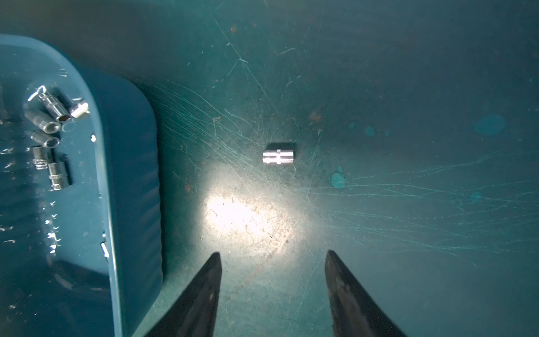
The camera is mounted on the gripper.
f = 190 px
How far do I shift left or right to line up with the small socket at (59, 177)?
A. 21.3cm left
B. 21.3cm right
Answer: A
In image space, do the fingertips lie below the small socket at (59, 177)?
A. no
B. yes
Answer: B
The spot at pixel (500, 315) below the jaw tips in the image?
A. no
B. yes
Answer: B
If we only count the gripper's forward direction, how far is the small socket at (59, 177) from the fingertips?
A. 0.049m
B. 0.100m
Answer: B
